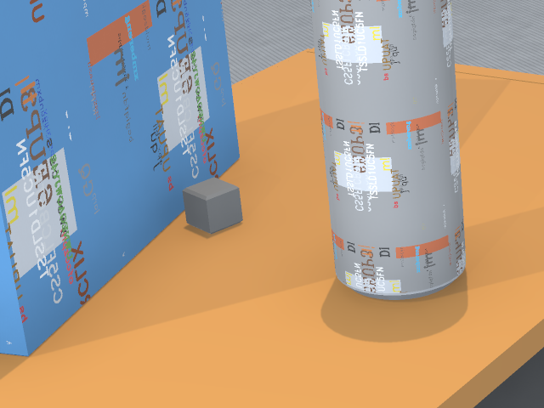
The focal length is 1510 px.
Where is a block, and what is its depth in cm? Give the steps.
Location: (212, 205)
Endpoints: (184, 209), (240, 201)
Apparent size = sqrt((240 - 184)^2 + (209 - 201)^2) = 57 px
Actual size ≈ 2.6 cm
Depth = focal length * actual size / apparent size = 1510 * 2.6 / 57 = 68.9 cm
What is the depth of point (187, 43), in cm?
69.6
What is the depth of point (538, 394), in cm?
75.3
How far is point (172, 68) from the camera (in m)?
0.683
